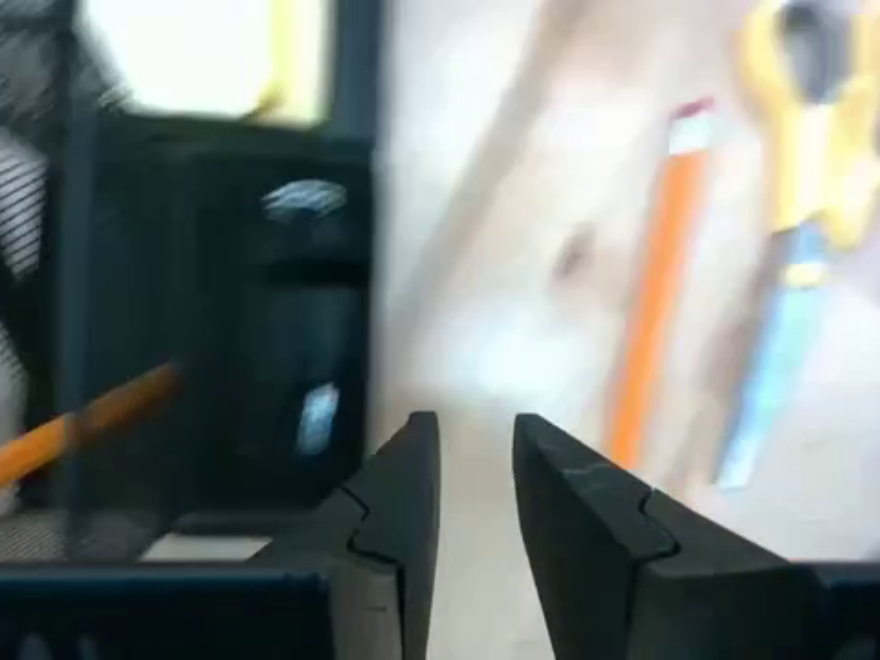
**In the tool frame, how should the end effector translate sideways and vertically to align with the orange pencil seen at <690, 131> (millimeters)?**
Right: 82 mm, up: 52 mm

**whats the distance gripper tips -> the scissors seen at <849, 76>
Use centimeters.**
21.0 cm

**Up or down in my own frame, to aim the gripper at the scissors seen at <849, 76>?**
Up

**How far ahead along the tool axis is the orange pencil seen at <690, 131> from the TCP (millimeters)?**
123 mm

